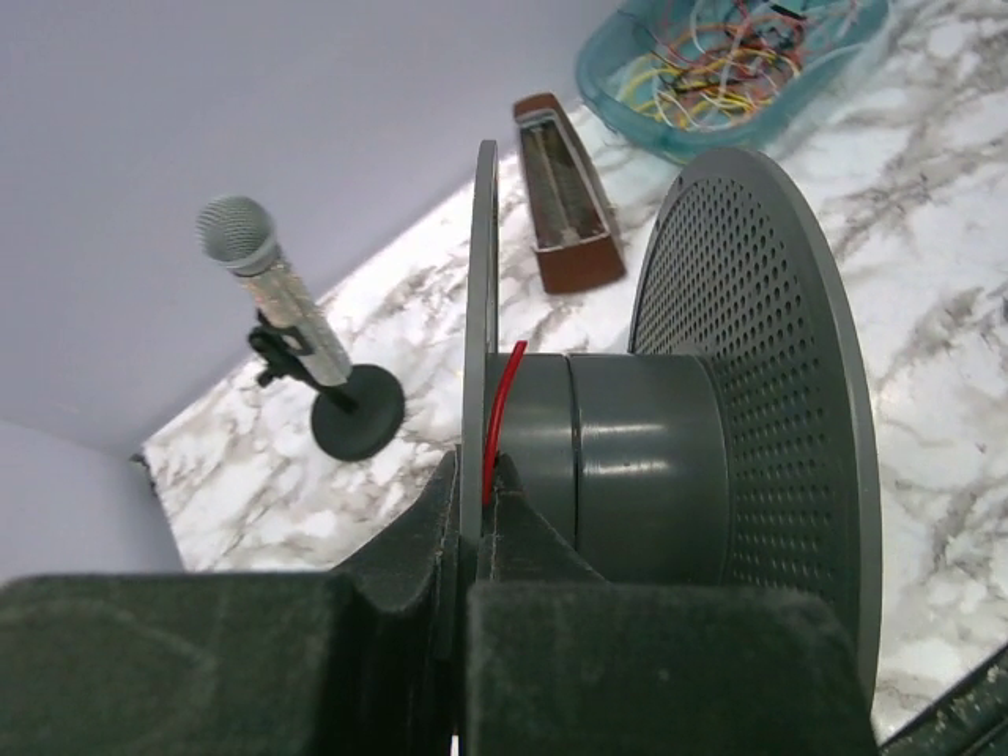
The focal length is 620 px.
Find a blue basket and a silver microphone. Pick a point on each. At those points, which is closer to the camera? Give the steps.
Blue basket: pixel (624, 82), depth ~ 75.6 cm
Silver microphone: pixel (237, 229), depth ~ 40.6 cm
Depths: 40.6 < 75.6
Closer to the camera: silver microphone
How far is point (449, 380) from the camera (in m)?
0.687
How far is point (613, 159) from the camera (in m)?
0.743
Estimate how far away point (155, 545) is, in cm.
73.5
